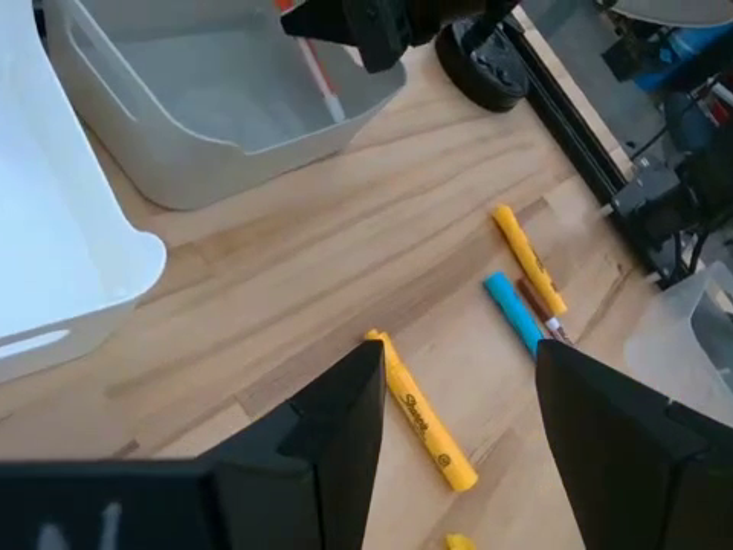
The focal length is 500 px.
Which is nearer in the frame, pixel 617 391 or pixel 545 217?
pixel 617 391

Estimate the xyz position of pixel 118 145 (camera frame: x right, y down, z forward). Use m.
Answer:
(-0.140, -0.073, 0.297)

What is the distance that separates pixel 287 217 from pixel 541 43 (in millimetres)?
595

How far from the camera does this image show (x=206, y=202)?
0.317 meters

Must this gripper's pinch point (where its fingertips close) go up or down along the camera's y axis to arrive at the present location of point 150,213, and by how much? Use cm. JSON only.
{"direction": "up", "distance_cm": 5.7}

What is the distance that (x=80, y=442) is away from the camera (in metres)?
0.240

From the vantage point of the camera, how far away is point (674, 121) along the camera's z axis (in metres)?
2.556

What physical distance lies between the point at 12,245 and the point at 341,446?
0.257 m

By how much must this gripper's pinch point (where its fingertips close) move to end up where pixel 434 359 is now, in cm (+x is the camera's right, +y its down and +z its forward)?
(3.0, 4.3, 25.9)

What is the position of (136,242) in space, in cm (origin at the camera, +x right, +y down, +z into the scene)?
(-9.8, -1.4, 22.4)

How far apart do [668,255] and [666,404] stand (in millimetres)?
642

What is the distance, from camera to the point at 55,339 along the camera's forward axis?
0.204m

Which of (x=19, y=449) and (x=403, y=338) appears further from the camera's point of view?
(x=403, y=338)

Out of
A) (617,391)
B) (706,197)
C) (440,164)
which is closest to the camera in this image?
(617,391)

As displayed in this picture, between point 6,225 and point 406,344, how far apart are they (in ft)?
0.788

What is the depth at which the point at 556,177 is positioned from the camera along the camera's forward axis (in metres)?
0.592

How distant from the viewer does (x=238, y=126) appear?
0.363 m

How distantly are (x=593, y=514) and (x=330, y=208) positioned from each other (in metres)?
0.321

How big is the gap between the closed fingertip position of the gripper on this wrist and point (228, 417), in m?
0.202

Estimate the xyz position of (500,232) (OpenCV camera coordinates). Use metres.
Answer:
(0.133, -0.042, 0.479)

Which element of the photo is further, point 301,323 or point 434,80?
point 434,80

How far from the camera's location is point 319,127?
0.403m

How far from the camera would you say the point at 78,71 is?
287mm

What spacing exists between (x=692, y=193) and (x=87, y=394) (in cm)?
61.7

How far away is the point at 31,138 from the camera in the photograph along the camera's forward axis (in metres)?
0.284

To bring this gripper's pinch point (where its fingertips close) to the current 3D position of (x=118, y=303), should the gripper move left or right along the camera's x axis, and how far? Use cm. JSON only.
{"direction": "left", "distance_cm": 11.5}

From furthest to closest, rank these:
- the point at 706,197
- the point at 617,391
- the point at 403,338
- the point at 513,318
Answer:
1. the point at 706,197
2. the point at 513,318
3. the point at 403,338
4. the point at 617,391
